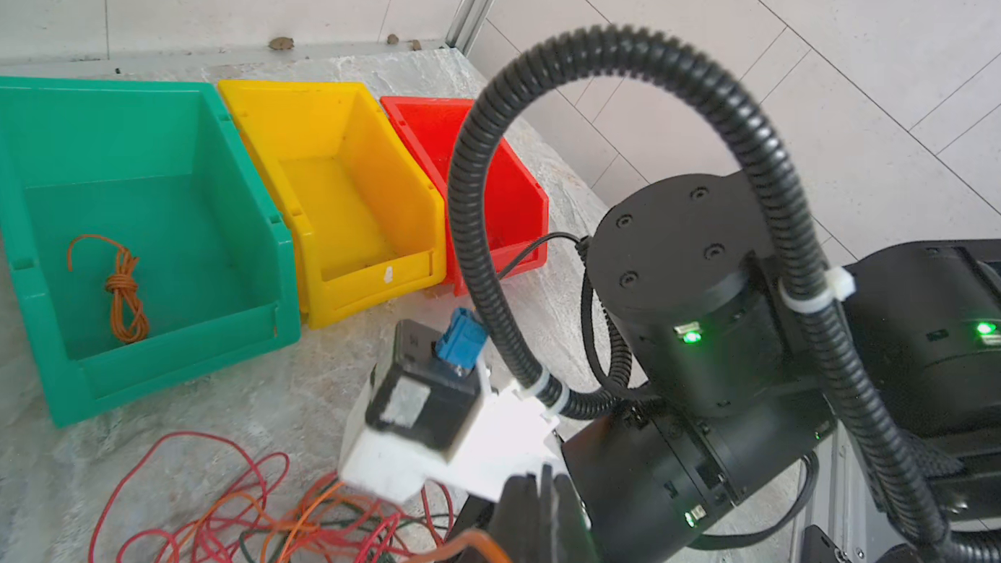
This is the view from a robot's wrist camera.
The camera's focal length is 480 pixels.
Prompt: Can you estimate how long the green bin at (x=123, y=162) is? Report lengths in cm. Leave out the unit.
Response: 17.9

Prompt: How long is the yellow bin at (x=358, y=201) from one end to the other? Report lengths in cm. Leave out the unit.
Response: 17.7

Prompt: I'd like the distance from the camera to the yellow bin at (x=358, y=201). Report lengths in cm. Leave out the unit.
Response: 44.7

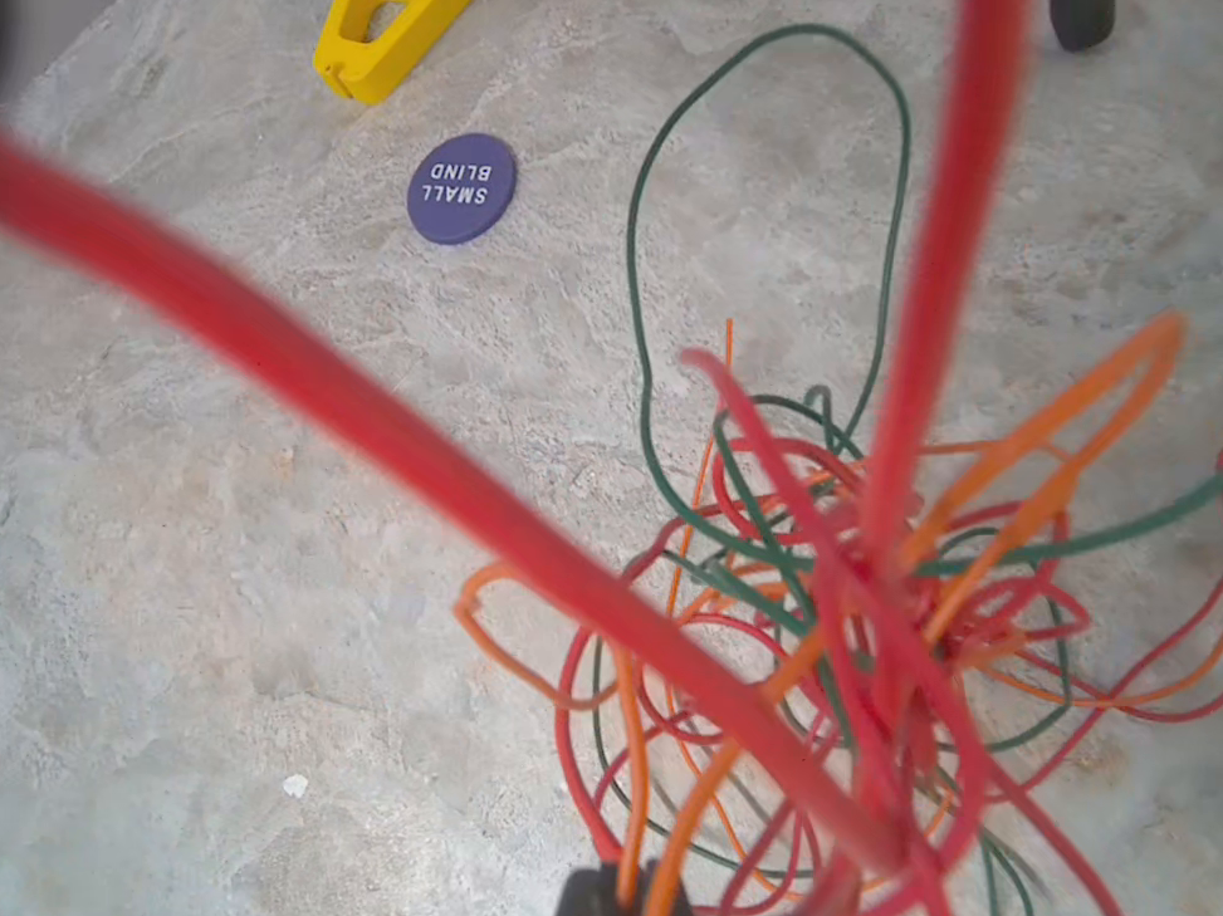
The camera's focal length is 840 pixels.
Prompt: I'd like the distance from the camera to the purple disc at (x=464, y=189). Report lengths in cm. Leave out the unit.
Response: 35.4

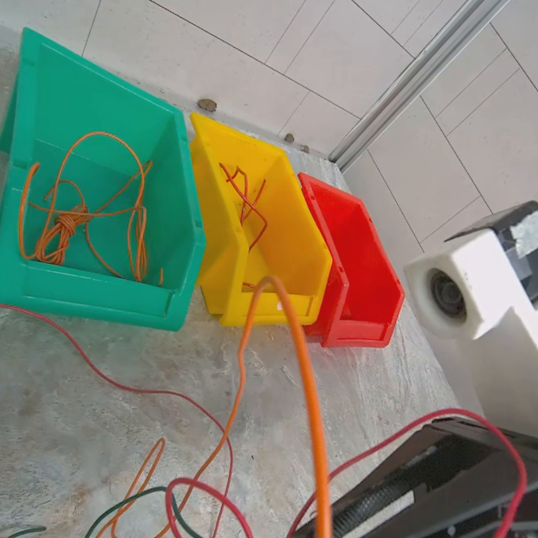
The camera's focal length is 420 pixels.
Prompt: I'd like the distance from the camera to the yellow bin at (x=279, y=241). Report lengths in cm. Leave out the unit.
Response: 45.0

